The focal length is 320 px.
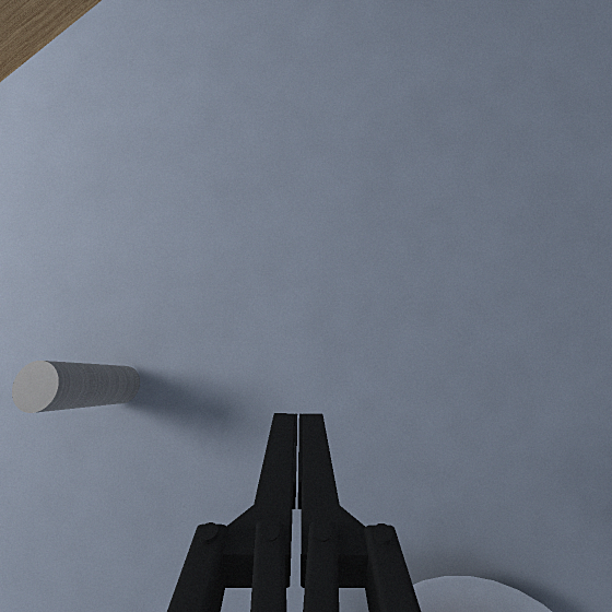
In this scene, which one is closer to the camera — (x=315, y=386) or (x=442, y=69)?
(x=315, y=386)

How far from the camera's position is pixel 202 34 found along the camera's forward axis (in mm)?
358

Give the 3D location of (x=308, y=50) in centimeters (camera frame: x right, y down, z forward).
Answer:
(0.3, -26.8, 33.5)

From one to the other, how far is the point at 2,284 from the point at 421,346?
1.308 ft

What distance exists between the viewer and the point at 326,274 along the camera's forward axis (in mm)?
278

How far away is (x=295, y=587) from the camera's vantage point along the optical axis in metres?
0.228

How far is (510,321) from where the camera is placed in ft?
0.824

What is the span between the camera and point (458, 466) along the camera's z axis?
0.233 metres

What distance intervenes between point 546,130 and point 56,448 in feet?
1.669

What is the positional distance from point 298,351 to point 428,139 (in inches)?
9.00

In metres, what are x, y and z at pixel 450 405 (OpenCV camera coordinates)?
(0.110, 0.076, 0.243)

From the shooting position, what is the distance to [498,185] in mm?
278

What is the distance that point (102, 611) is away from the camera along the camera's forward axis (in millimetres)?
239

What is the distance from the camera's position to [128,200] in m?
0.319

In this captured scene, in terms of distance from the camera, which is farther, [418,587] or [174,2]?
[174,2]

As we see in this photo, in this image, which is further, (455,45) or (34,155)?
(34,155)

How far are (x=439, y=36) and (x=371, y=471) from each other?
16.20 inches
